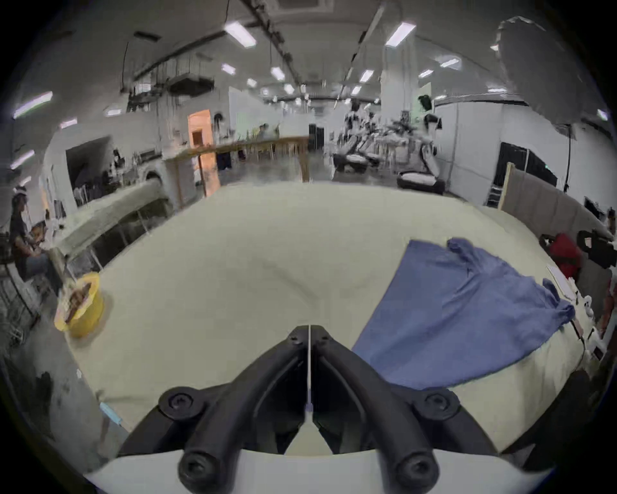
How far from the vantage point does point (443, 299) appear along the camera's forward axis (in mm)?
277

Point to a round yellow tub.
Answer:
(80, 305)

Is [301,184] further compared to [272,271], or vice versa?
[301,184]

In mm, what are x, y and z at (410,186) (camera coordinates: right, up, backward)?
(1387, 845, -2165)

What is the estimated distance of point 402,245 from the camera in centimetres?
44.0

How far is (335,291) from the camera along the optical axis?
316mm

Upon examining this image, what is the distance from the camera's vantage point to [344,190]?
84.6 centimetres

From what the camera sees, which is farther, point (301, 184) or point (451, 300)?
point (301, 184)

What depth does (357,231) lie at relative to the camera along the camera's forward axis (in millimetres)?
501

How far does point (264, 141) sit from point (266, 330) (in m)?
1.71

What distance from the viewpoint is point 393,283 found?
1.064 feet

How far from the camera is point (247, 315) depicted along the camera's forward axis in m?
0.27

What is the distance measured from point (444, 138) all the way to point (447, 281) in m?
3.98

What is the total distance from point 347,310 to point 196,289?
292mm

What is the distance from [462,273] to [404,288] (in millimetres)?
190

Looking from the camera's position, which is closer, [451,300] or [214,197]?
[451,300]

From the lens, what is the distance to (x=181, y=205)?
6.441 feet

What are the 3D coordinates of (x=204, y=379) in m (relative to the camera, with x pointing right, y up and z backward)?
(-0.140, -0.178, -0.177)
